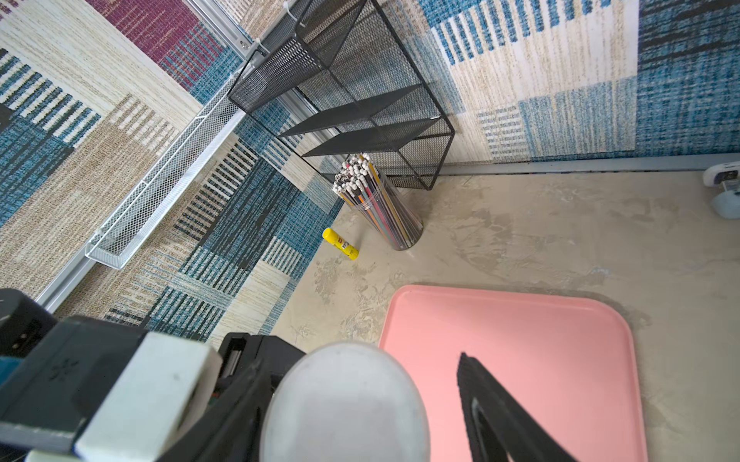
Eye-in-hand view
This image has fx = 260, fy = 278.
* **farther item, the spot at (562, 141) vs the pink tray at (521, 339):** The spot at (562, 141).
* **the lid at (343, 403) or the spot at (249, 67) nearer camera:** The lid at (343, 403).
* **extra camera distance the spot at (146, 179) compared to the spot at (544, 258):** 5.9 inches.
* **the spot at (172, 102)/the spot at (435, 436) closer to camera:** The spot at (435, 436).
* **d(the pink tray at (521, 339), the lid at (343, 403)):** 12.6 inches.
